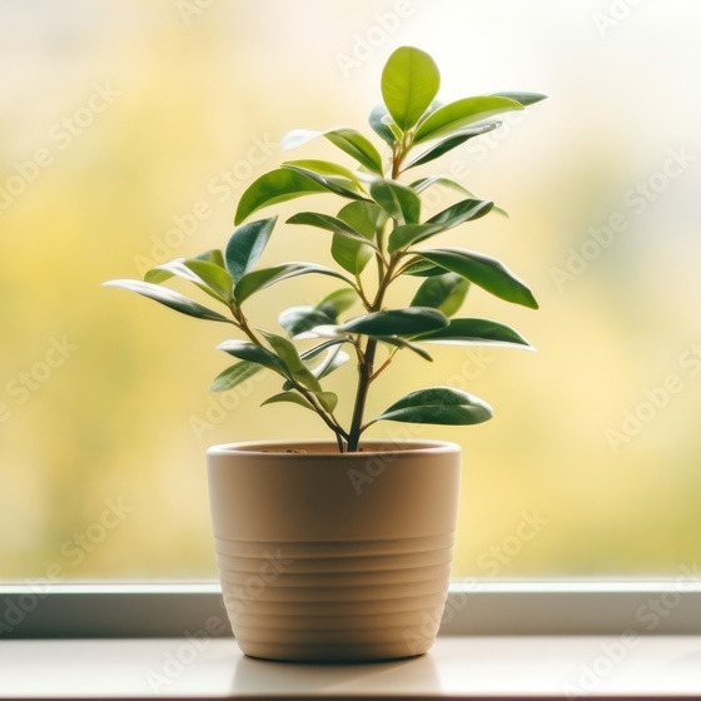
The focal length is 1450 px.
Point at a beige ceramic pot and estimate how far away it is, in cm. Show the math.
Location: (334, 546)
Endpoints: (217, 546), (452, 546)
Size in the image = 452 − 217 = 235 px
Real size ≈ 12.2 cm
Depth = focal length × real size ÷ size in the image = 1450 × 12.2 ÷ 235 = 75.3 cm
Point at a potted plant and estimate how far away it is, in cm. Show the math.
Location: (351, 492)
Endpoints: (311, 657), (396, 51)
Size in the image = √((396 − 311)² + (657 − 51)²) = 612 px
Real size ≈ 31.8 cm
Depth = focal length × real size ÷ size in the image = 1450 × 31.8 ÷ 612 = 75.3 cm
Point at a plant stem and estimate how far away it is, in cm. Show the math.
Location: (296, 384)
Endpoints: (232, 309), (344, 448)
Size in the image = √((344 − 232)² + (448 − 309)²) = 179 px
Real size ≈ 9.5 cm
Depth = focal length × real size ÷ size in the image = 1450 × 9.5 ÷ 179 = 77.0 cm
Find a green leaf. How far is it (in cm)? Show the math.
Location: (169, 299)
Endpoints: (104, 283), (229, 321)
Size in the image = √((229 − 104)² + (321 − 283)²) = 131 px
Real size ≈ 6.5 cm
Depth = focal length × real size ÷ size in the image = 1450 × 6.5 ÷ 131 = 71.9 cm
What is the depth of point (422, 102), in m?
0.752
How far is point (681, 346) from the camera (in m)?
0.890
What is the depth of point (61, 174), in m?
0.890
